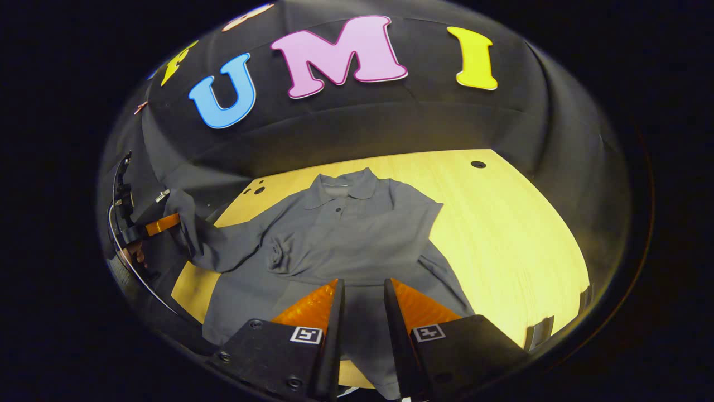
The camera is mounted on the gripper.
whats closer to the camera the point at <286, 283> or the point at <255, 155> Answer: the point at <286, 283>
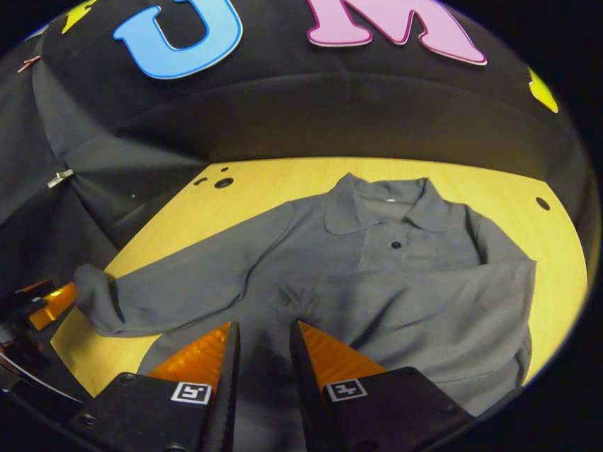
whats closer to the camera the point at <425, 324> or the point at <400, 241> Answer: the point at <425, 324>
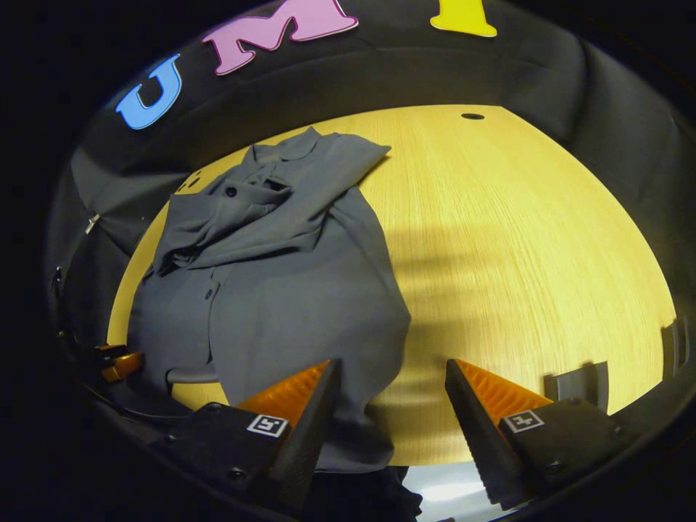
whats closer to the camera the point at <527, 283> or the point at <241, 143> Answer: the point at <527, 283>
